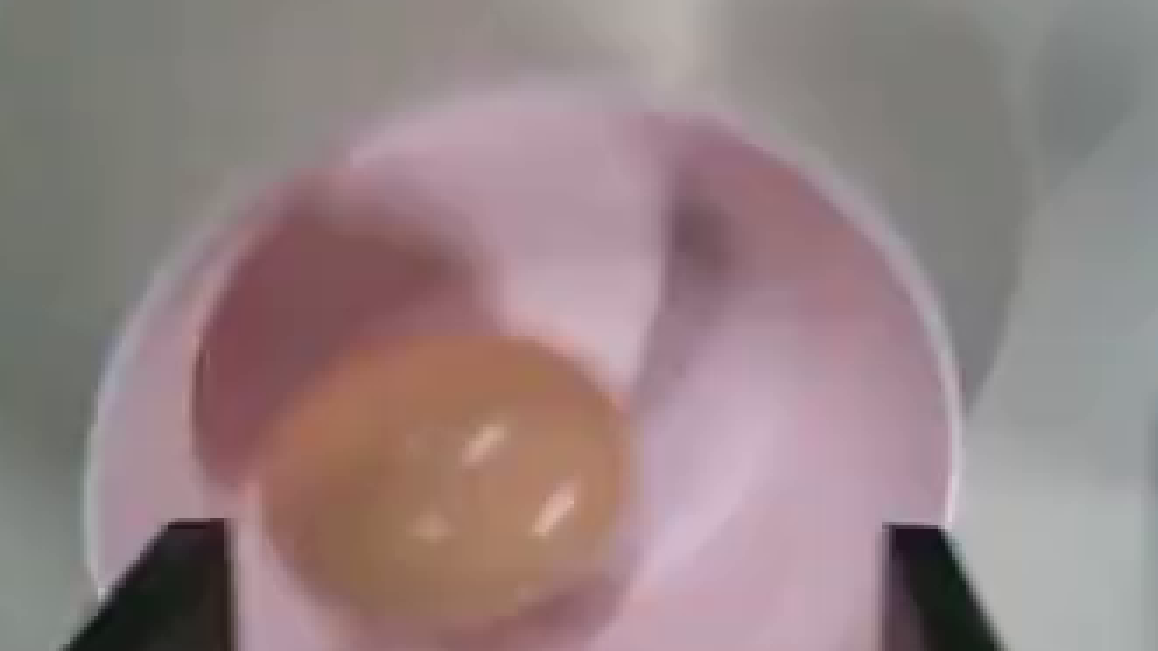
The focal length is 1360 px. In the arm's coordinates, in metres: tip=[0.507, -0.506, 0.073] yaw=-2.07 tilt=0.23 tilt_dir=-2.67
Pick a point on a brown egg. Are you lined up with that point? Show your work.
Brown egg: at (446, 481)
Going straight down, the gripper lands at: (518, 364)
Error right in the picture ≈ -0.013 m
Error up in the picture ≈ -0.013 m
Picture right, in the arm's axes = (cos(yaw), sin(yaw)) = (cos(-2.07), sin(-2.07)) = (-0.479, -0.878)
Picture up, in the arm's axes = (-sin(yaw), cos(yaw)) = (0.878, -0.479)
Move = error right × picture right + error up × picture up = -0.013 × (-0.479, -0.878) + (-0.013) × (0.878, -0.479) = (-0.005, 0.018) m
Target = tip + move = (0.507, -0.506) + (-0.005, 0.018) = (0.502, -0.488) m
Length of the move = √((-0.005)² + 0.018²) = 0.019 m
Lined up (within 0.02 m)? 0.019 < 0.02, so yes
